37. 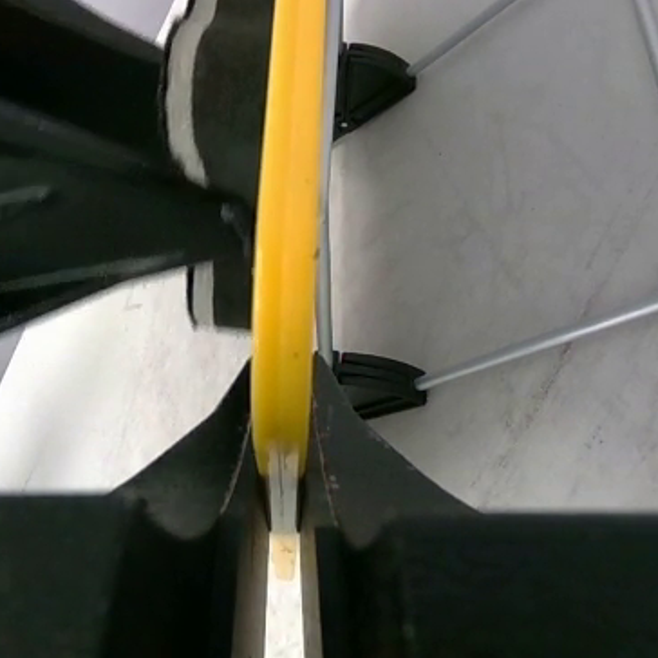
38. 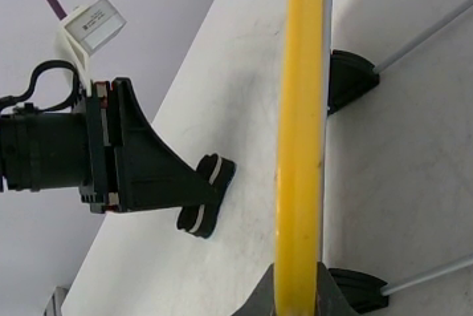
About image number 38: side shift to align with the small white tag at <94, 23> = 151 mm left
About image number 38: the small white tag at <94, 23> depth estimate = 378 mm
